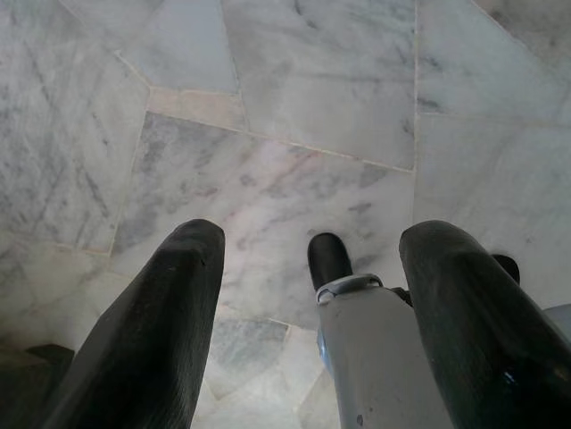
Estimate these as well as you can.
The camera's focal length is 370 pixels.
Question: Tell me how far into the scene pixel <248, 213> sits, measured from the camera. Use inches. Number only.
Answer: 25.5

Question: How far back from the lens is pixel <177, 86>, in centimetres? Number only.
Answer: 65.9

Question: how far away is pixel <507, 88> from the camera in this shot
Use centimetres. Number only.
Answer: 61.1

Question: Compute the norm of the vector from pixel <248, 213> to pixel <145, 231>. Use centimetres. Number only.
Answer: 19.6

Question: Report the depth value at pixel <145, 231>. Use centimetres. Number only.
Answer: 66.7

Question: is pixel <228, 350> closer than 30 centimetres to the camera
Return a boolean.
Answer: false

